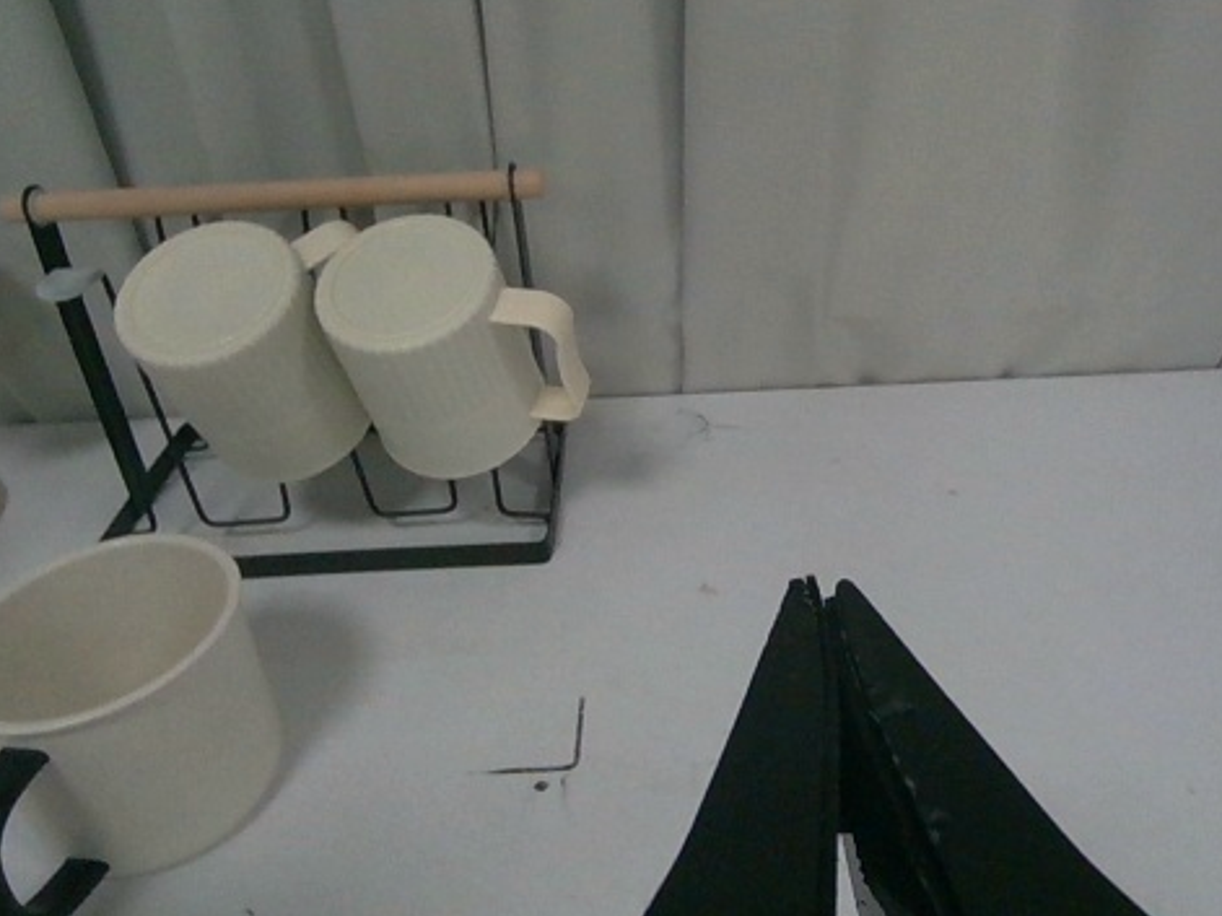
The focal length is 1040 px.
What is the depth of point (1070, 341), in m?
0.624
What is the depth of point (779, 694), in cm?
8.0
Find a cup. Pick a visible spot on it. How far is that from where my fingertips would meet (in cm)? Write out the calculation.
Where the fingertips would meet: pixel (778, 600), depth ≈ 10.0 cm
Cup: pixel (68, 691), depth ≈ 39.1 cm
Forward = object depth - fingertip depth = 39.1 - 10.0 = 29.1 cm
Right of the fingertips ≈ -24.8 cm
Down from the fingertips ≈ 10.1 cm
Total distance = √(forward² + right² + down²) = √(29.1² + (-24.8)² + 10.1²) = 39.5 cm
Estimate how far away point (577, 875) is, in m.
0.364
